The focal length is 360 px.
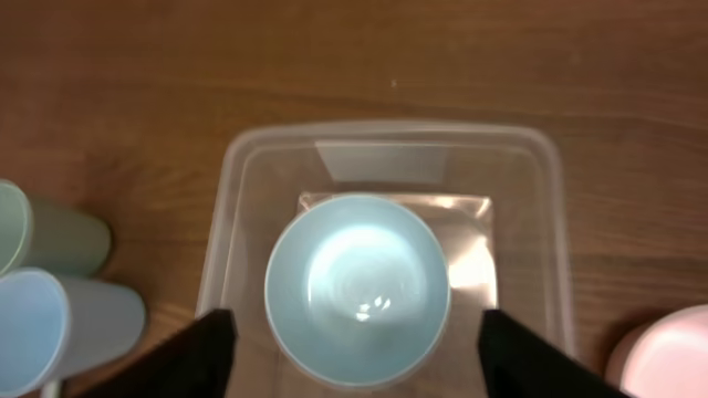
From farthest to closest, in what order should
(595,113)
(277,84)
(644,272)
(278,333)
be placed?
1. (277,84)
2. (595,113)
3. (644,272)
4. (278,333)

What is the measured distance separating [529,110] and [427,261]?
0.157 meters

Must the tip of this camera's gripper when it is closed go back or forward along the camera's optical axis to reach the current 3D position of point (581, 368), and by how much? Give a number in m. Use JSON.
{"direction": "back", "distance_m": 0.033}

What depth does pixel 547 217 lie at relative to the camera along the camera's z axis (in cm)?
26.3

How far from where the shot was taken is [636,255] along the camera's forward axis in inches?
9.67

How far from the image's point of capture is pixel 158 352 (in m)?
0.068

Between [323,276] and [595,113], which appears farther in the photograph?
[595,113]

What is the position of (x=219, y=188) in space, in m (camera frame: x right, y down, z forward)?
(-0.114, -0.008, 0.311)

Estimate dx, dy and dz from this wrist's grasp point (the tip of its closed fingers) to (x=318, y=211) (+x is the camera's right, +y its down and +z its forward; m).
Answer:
(-0.020, -0.026, 0.130)

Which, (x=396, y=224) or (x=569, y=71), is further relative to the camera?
(x=569, y=71)

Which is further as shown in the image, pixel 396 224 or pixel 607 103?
pixel 607 103

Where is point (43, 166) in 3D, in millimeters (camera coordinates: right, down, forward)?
(-319, -32, 369)

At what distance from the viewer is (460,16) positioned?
1.052ft

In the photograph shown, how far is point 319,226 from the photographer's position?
0.231 metres

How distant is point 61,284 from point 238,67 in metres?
0.235

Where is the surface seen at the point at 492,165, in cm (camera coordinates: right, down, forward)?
(11.1, -2.5, 28.0)

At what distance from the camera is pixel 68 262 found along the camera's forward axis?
28.6cm

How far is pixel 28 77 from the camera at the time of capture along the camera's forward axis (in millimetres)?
408

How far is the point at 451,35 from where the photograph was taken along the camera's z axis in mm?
317

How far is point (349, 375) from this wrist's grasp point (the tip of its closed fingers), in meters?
0.142

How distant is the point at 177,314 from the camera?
299mm

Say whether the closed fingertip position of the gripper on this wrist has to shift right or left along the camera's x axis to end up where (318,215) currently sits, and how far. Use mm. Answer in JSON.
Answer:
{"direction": "left", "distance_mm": 20}

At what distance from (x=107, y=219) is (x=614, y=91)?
452 mm

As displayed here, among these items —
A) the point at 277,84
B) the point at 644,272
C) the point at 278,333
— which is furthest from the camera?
the point at 277,84

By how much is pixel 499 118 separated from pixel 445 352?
185 millimetres

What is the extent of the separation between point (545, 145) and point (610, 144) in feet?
0.149

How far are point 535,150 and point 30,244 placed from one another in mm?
374
